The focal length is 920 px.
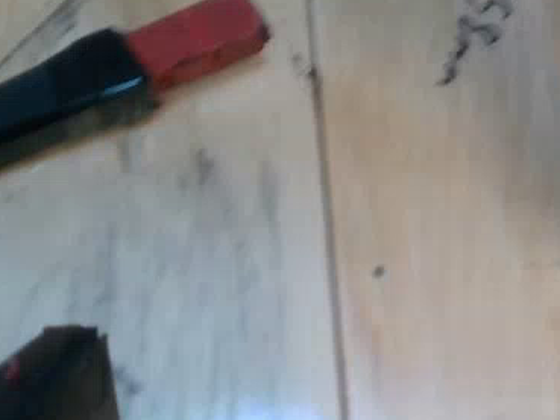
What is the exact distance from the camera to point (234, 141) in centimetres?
33.5

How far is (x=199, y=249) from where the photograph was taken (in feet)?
1.043

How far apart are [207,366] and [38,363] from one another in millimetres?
198

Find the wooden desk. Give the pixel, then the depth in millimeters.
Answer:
(512,252), 324 millimeters

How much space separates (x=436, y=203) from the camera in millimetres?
330

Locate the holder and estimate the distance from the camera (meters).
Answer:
[56,100], 0.310 meters

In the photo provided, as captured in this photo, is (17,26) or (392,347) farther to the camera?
(17,26)

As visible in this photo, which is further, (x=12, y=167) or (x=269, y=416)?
(x=12, y=167)

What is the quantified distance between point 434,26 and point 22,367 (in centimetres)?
28.6

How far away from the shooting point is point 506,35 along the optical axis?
363 millimetres

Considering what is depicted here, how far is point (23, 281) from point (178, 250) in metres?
0.050

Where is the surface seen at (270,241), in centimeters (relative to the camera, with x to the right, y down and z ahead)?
(-0.3, 1.1, 32.0)

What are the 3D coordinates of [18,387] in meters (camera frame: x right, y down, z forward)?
(-0.027, 0.019, 0.102)

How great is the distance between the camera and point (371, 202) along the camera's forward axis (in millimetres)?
329

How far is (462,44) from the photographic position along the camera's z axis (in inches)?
14.15

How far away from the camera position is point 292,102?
0.343 m

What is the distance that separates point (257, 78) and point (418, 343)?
116 mm

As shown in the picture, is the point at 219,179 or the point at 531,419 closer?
the point at 531,419

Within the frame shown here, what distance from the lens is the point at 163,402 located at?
0.974 feet
